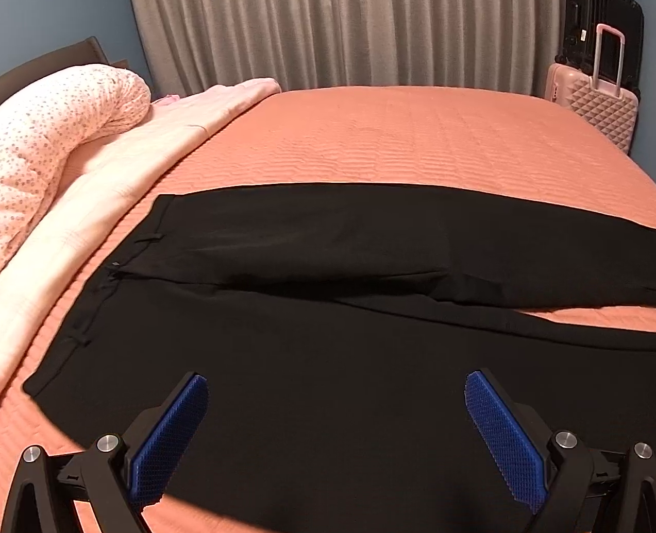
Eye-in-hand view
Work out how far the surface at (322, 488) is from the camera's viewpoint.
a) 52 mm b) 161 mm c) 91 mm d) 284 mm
b) 161 mm
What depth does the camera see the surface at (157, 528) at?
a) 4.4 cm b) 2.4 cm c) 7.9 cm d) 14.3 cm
d) 14.3 cm
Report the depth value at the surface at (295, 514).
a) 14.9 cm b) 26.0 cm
a) 14.9 cm
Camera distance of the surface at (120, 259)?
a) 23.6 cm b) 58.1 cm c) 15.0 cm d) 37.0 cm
d) 37.0 cm
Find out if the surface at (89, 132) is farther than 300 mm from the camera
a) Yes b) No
a) Yes
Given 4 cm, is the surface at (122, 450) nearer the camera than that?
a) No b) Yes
a) No
